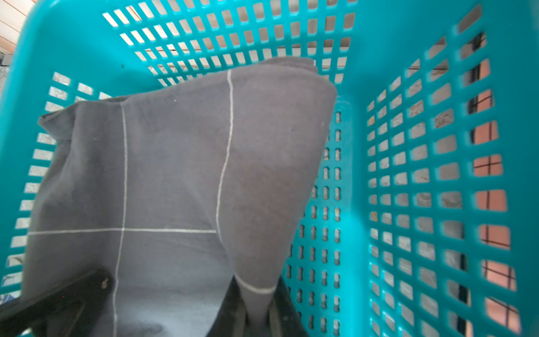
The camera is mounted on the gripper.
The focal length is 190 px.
wrist-cam TCP alignment to the dark grey cloth at pixel [141, 167] - 7.0 centimeters to the left, 3.9 centimeters up
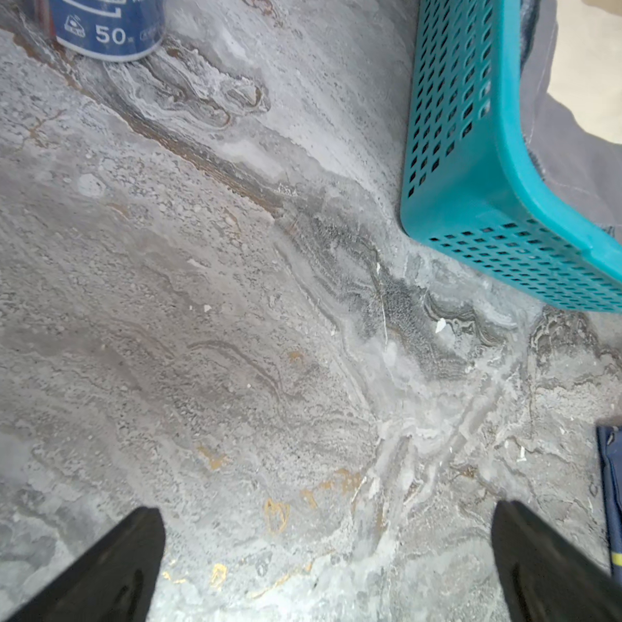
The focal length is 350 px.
wrist-cam TCP alignment to the basket at pixel [483, 210] - 7.7 centimeters to the right, 5.3 centimeters up
